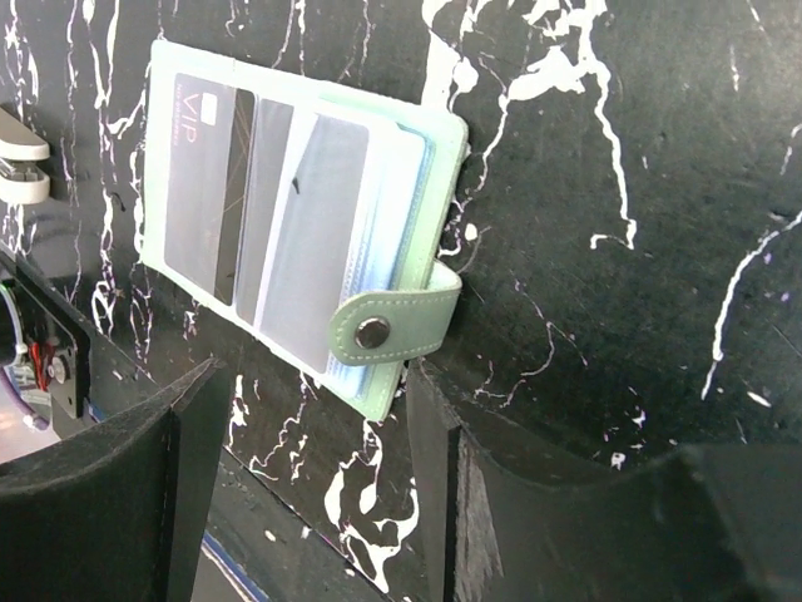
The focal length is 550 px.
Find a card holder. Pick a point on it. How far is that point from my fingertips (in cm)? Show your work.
Where the fingertips would meet: at (314, 371), depth ≈ 14.9 cm
Card holder: at (300, 181), depth ≈ 19.0 cm
Ahead = object depth - fingertip depth = 19.0 - 14.9 = 4.1 cm
Right of the fingertips ≈ -0.7 cm
Down from the fingertips ≈ -6.1 cm
Total distance = √(ahead² + right² + down²) = √(4.1² + (-0.7)² + (-6.1)²) = 7.4 cm
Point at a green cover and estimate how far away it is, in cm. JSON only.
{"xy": [292, 88], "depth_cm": 19.0}
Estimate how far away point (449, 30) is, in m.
0.152
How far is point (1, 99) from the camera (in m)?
0.379
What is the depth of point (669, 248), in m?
0.126
